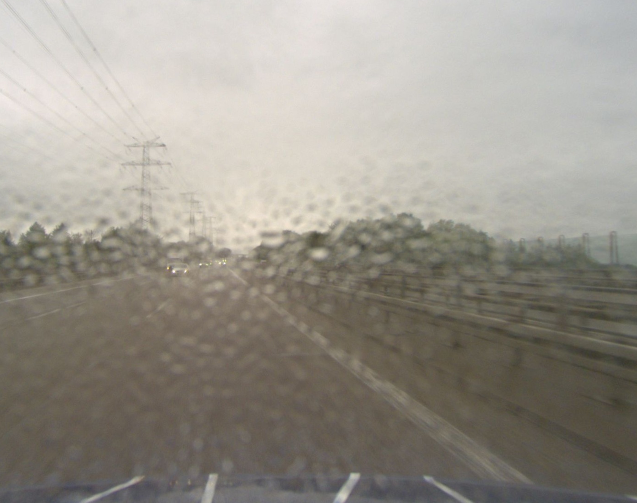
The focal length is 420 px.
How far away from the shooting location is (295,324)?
423 inches

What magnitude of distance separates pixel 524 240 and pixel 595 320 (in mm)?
34905

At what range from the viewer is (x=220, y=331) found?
9.53 meters

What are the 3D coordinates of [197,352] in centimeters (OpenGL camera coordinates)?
(-224, -184, -727)

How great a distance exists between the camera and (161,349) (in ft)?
24.4

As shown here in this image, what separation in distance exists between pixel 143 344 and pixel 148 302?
921cm

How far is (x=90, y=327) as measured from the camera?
10050 millimetres

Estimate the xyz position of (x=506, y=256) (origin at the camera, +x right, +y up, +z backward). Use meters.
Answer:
(15.39, -0.54, -42.23)

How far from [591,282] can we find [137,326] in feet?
106

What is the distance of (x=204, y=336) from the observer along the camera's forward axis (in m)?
9.01

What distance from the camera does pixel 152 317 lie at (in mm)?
12014

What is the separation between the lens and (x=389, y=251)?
67381 millimetres

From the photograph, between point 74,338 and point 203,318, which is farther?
point 203,318

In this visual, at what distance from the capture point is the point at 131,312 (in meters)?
13.2

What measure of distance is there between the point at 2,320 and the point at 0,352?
5.67m

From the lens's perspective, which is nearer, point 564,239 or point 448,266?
point 564,239

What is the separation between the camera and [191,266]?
144ft

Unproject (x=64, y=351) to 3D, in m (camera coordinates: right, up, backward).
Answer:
(-4.99, -1.97, -7.22)

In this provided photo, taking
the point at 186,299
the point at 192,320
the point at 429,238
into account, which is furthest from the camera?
the point at 429,238

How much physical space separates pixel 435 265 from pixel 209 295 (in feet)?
128

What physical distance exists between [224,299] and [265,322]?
6.33m

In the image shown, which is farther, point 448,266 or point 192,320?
point 448,266

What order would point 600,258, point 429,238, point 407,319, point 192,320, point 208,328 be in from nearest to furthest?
point 407,319, point 208,328, point 192,320, point 600,258, point 429,238
